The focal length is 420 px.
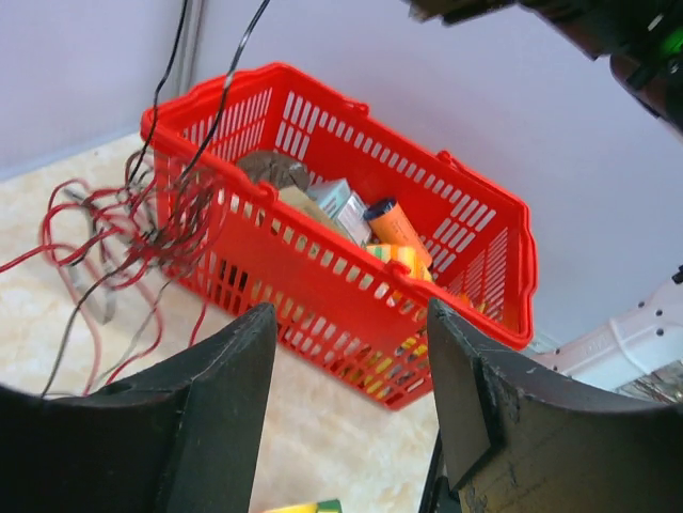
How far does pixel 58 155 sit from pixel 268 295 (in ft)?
1.443

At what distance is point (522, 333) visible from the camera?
40.4cm

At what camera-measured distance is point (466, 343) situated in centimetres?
10.1

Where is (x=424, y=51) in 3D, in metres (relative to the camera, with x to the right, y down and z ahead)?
(0.120, -0.320, 0.646)

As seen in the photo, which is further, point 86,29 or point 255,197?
point 86,29

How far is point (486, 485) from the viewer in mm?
81

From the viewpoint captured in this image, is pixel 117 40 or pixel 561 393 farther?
pixel 117 40

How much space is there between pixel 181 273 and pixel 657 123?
2.246 feet

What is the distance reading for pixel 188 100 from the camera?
457 mm

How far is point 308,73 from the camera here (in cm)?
73.6

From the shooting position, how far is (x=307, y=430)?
0.508 meters

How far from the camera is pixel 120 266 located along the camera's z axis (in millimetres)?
547

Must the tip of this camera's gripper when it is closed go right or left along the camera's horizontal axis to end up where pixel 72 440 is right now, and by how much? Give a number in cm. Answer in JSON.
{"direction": "left", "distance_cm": 3.2}

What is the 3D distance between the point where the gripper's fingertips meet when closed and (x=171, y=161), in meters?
0.356

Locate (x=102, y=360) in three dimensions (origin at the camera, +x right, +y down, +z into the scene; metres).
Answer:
(-0.276, 0.117, 0.468)

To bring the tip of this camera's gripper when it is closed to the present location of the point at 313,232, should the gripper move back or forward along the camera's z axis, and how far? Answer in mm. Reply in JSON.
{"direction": "forward", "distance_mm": 254}

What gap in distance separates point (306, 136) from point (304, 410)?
16.51 inches

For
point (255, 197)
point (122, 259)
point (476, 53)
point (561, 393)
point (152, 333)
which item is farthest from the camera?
point (476, 53)

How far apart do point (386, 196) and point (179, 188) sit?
13.51 inches

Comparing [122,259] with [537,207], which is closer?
[122,259]

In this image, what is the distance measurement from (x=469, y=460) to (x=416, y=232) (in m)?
0.620

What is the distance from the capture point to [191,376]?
0.081 metres

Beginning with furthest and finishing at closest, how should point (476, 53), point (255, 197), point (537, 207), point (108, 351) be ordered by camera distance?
point (537, 207) → point (476, 53) → point (108, 351) → point (255, 197)

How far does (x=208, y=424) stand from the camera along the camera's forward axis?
0.262 feet

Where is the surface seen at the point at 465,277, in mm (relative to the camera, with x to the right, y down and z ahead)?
(188, 32, 658)

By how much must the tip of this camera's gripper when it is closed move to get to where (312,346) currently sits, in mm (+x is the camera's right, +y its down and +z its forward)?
(-46, 96, 390)

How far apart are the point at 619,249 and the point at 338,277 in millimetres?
525
